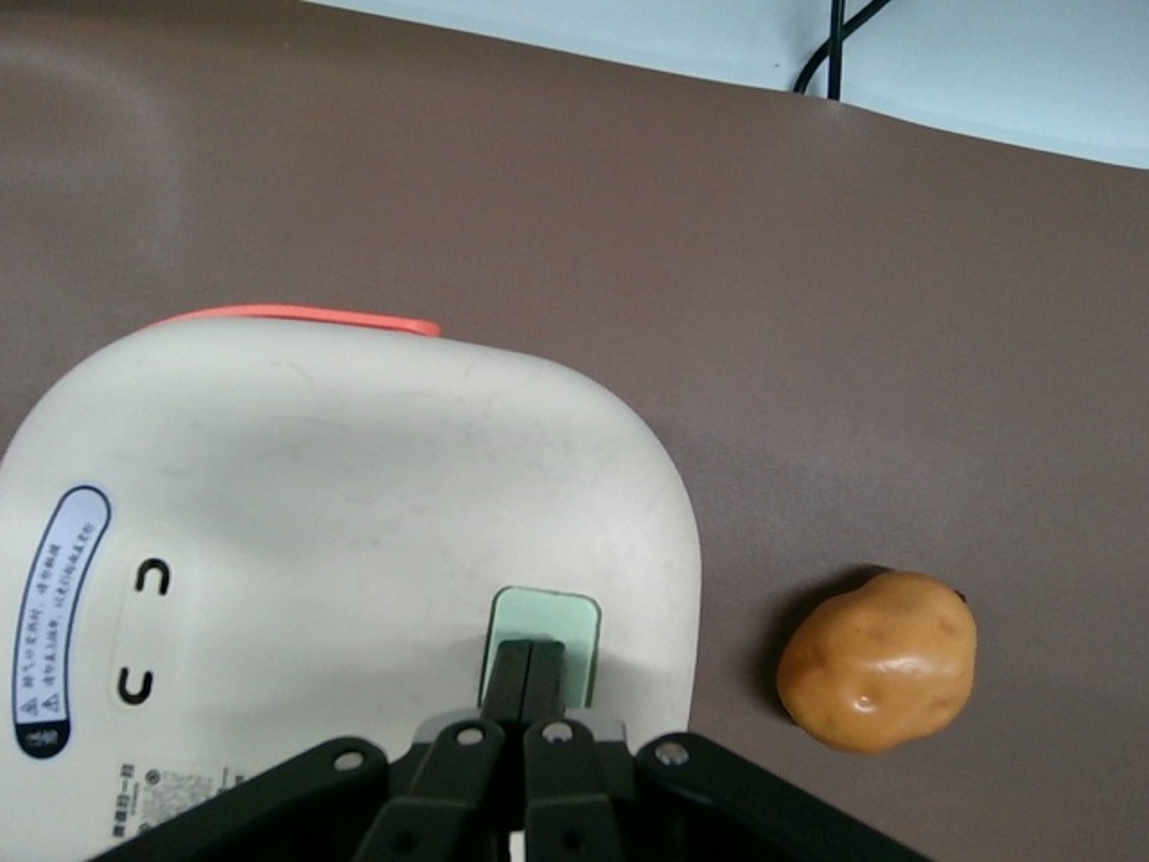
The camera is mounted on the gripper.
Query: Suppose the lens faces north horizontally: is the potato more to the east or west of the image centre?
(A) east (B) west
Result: A
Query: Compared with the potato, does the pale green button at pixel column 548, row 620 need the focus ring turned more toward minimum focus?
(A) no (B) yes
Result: B
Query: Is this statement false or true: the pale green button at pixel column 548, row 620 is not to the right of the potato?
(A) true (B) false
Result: A
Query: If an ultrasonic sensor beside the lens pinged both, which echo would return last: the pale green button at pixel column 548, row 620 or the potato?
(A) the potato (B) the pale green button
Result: A
